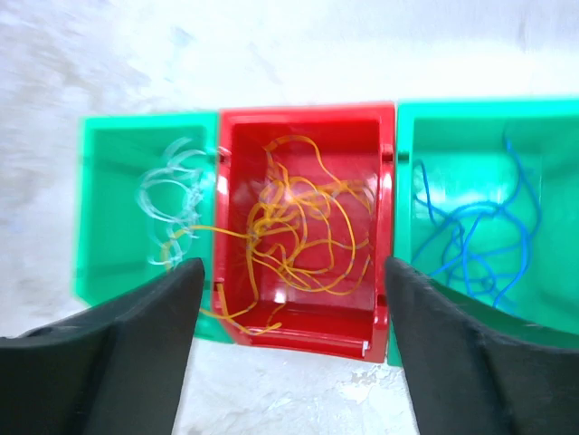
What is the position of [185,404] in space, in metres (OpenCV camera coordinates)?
(-0.106, 0.174, 0.339)

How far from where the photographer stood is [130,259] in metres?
0.325

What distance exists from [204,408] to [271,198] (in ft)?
0.684

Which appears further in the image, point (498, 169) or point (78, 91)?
point (78, 91)

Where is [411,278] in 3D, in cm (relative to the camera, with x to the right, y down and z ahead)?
(3.8, 1.8, 11.7)

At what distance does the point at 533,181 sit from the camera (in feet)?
0.877

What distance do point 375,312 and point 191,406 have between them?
0.735 ft

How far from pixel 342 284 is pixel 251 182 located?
0.113 m

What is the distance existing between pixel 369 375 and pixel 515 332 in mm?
251

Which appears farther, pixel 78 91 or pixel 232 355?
pixel 78 91

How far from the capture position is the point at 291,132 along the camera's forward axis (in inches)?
10.17

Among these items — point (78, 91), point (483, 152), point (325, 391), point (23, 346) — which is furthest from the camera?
point (78, 91)

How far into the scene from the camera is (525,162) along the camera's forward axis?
0.268m

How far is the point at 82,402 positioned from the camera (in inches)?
2.60

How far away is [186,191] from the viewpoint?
13.30 inches

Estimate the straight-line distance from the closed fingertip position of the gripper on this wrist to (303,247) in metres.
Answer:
0.161

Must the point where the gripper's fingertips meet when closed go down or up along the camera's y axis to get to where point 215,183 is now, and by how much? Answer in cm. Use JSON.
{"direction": "up", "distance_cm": 4.5}

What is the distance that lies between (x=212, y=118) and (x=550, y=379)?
0.243 m

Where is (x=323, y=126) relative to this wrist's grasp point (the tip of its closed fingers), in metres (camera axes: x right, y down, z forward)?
(0.020, -0.083, 0.093)

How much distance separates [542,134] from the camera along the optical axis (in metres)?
0.225

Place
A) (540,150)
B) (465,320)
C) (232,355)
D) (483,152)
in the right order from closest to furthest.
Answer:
(465,320)
(540,150)
(483,152)
(232,355)

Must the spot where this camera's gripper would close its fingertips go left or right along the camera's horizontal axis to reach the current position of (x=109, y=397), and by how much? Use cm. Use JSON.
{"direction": "left", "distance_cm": 3.8}

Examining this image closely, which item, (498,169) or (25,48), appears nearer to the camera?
(498,169)

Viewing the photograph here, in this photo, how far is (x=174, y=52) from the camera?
0.352 metres

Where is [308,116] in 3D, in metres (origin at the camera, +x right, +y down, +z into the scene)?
(0.008, -0.070, 0.235)

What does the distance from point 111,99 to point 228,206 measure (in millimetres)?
223

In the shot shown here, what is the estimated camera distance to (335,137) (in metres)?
0.261
